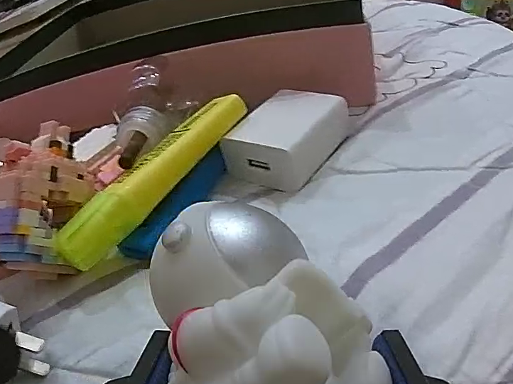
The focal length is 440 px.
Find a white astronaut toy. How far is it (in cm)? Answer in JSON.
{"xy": [276, 358], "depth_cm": 7.7}
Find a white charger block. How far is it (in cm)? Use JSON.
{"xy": [283, 140], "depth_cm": 17.7}
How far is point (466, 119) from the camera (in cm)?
20.1
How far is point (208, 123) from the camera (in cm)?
18.5
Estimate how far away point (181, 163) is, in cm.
17.3
